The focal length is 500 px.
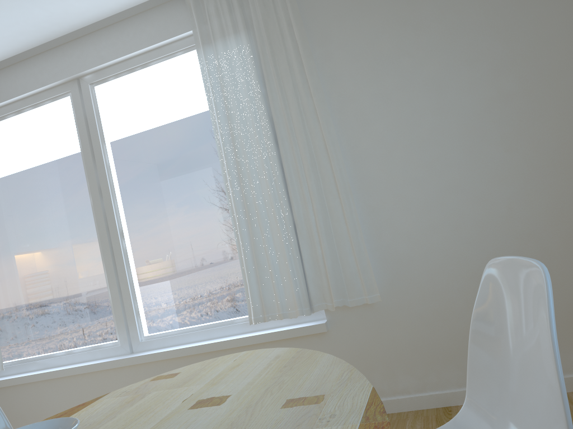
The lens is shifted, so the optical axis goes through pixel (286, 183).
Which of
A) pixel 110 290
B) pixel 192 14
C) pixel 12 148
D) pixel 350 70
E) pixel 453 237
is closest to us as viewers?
pixel 453 237

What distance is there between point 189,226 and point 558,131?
2.19m

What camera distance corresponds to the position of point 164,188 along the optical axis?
10.7 feet

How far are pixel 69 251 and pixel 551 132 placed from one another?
3.11 meters

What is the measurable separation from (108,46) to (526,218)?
109 inches

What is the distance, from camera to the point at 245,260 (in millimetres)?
2880

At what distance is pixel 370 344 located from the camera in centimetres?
275

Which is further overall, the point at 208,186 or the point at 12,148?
the point at 12,148

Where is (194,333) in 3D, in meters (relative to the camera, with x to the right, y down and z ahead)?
(-0.58, 0.95, 3.13)

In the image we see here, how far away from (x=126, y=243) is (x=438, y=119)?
214 cm

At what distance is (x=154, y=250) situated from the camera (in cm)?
327

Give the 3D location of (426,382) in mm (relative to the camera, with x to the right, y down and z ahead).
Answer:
(752, 1073, 2658)

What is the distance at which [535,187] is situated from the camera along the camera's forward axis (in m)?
2.53

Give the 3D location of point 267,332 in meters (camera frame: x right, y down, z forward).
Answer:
(-0.11, 0.88, 2.91)

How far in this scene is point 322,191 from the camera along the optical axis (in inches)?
110

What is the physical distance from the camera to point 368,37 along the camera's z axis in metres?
2.80

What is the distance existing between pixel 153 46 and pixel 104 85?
481 mm

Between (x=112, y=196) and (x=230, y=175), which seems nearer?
(x=230, y=175)

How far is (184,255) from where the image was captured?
3.21m

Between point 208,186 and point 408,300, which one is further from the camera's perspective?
point 208,186

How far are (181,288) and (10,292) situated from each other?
4.57ft

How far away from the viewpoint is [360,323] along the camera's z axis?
2.77 m

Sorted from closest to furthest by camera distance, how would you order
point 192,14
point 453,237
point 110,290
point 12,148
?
point 453,237 < point 192,14 < point 110,290 < point 12,148
